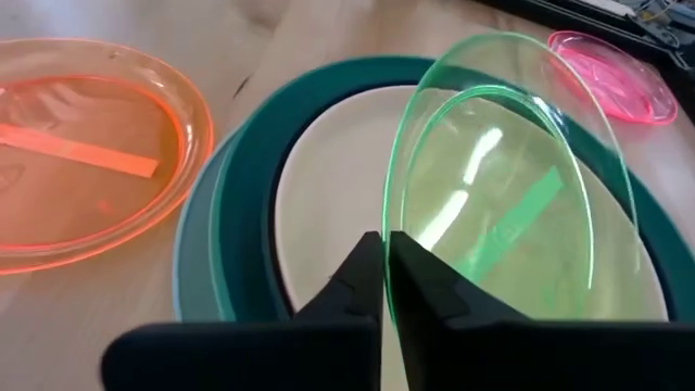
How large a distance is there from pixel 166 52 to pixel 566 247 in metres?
0.284

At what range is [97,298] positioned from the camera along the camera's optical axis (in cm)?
15.5

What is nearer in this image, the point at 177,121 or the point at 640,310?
the point at 640,310

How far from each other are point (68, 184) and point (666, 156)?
0.490 metres

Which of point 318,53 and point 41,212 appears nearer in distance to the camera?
point 41,212

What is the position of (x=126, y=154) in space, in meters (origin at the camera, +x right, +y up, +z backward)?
(-0.124, 0.022, -0.197)

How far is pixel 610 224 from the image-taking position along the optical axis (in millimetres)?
186

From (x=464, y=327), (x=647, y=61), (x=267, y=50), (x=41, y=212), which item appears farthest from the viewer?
(x=647, y=61)

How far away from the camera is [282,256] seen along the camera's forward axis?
0.457 ft

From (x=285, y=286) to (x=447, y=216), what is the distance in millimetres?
77

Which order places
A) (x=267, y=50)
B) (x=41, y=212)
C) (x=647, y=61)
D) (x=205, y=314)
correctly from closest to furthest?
(x=205, y=314), (x=41, y=212), (x=267, y=50), (x=647, y=61)

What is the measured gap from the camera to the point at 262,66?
269mm

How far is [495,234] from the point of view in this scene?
16.4 cm

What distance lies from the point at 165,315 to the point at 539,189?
19.3cm

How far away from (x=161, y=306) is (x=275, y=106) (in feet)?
0.361

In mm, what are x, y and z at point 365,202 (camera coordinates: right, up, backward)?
(9, -4, -169)

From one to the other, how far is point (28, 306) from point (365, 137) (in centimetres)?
16.7

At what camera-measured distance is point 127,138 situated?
203mm

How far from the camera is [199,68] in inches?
9.89

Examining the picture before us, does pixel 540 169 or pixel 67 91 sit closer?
pixel 540 169

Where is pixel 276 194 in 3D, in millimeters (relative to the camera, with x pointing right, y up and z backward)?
(-30, -1, -150)

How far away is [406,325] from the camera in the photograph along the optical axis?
0.264 ft

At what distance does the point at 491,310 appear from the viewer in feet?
0.200
